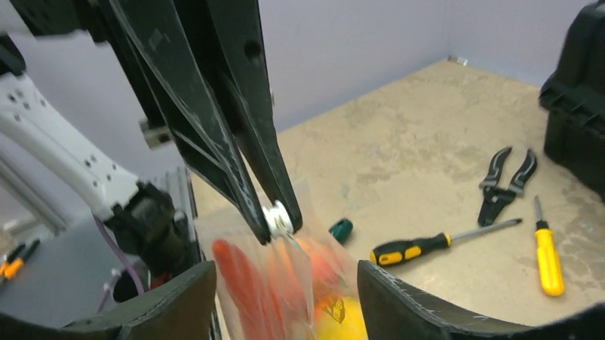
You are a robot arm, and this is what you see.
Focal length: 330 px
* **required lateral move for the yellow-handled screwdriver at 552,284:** Right.
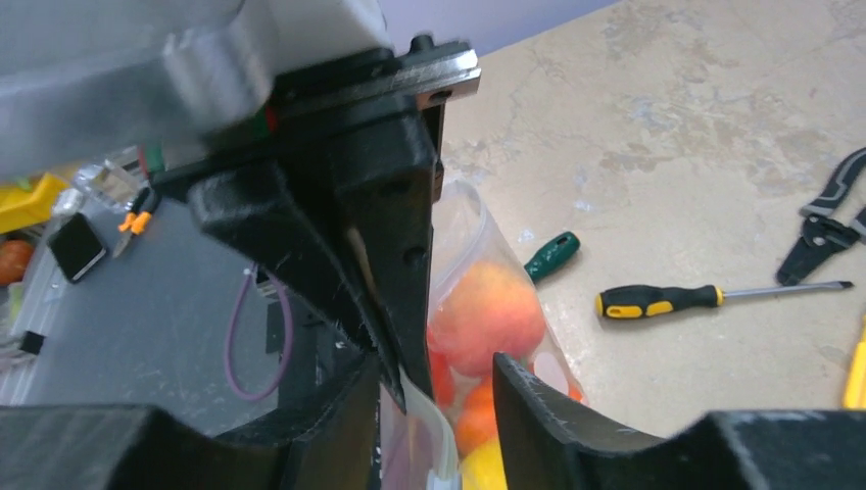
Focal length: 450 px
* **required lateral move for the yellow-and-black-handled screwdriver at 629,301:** Right.
